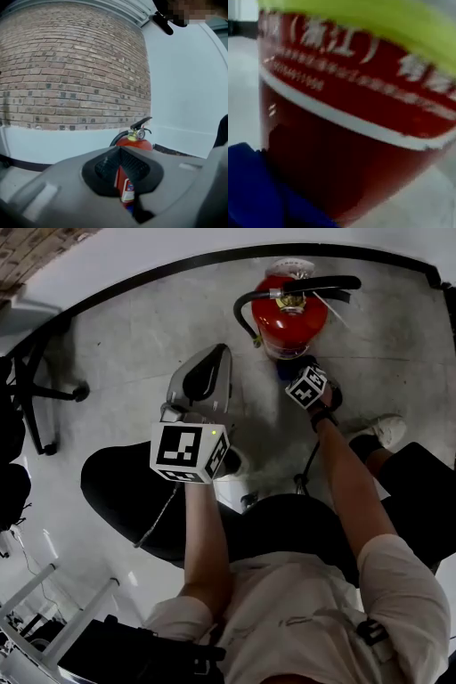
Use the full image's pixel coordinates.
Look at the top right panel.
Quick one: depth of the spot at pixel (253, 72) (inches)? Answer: 12.7 inches, roughly.
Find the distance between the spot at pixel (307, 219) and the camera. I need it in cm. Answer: Depth: 8.1 centimeters.
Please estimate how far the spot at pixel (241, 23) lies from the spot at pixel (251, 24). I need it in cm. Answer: Around 10.6 centimeters.
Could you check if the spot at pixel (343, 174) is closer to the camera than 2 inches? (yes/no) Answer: no
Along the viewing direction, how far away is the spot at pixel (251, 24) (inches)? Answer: 23.8 inches.
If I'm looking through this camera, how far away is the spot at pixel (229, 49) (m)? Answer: I'd estimate 0.459 meters.
